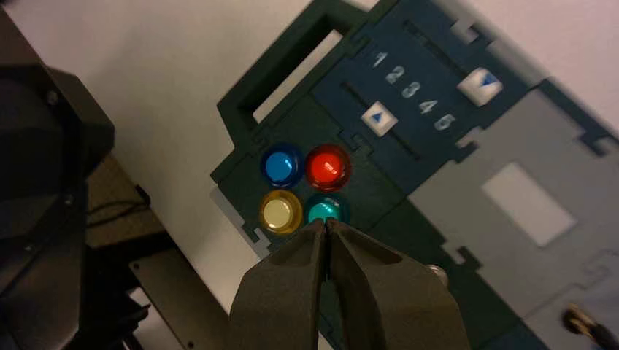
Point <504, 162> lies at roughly 19.4 cm from the camera.
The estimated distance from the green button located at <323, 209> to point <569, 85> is 20.4 cm.
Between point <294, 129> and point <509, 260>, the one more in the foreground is point <509, 260>.
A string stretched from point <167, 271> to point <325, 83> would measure 41.5 cm.
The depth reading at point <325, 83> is 22.7 cm.
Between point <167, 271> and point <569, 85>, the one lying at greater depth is point <167, 271>.
